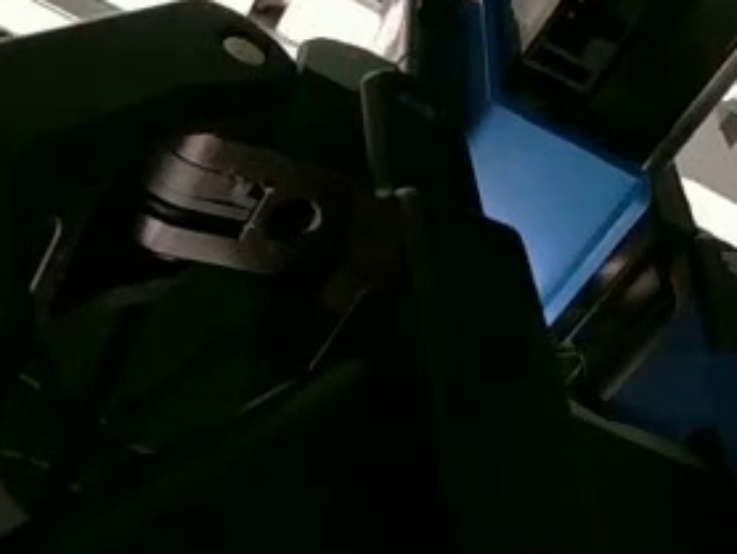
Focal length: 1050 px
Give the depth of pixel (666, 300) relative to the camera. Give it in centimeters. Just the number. 12.4
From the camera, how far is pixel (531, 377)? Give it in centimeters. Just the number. 8.3
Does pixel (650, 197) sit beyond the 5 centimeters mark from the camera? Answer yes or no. Yes.
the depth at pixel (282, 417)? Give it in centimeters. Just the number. 8.1
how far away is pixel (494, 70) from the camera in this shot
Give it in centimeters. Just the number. 13.0
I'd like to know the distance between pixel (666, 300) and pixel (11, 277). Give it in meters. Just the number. 0.079
